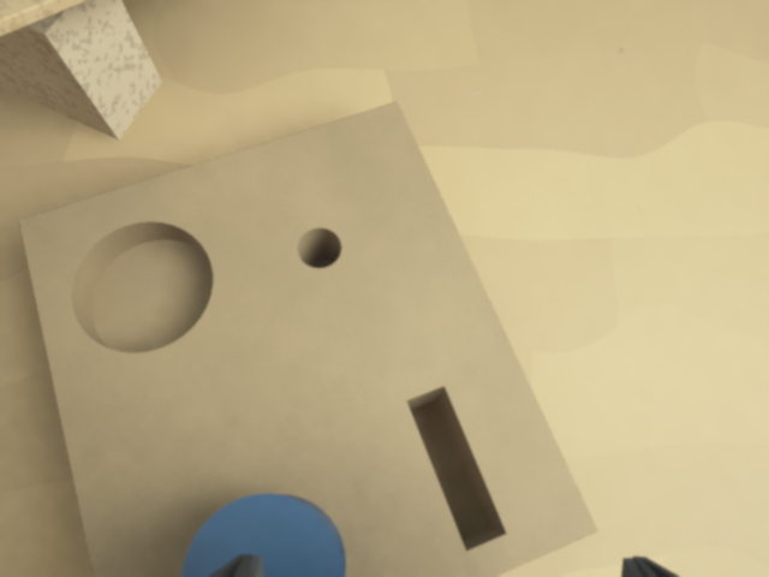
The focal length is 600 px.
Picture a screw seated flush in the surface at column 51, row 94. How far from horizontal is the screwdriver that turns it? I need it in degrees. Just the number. 0
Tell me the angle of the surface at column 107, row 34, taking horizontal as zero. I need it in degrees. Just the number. 90
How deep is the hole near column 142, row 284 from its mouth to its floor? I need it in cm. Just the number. 1.5
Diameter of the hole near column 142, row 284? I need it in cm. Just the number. 4.6
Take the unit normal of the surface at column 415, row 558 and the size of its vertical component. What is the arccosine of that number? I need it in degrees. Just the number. 0
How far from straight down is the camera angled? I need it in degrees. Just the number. 19
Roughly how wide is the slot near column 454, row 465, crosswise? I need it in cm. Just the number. 1.3
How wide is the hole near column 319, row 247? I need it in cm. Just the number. 1.5
